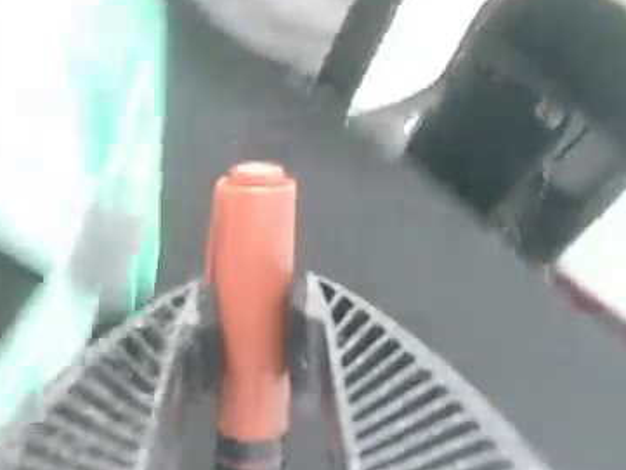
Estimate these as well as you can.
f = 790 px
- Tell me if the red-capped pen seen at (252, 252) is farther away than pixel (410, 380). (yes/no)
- yes
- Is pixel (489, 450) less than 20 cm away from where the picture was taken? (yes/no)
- yes
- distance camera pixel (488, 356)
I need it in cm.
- 41.2 cm
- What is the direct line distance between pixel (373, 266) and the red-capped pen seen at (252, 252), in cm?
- 29.5 cm
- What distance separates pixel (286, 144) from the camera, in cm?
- 45.9 cm
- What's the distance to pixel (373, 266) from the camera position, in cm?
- 42.1 cm
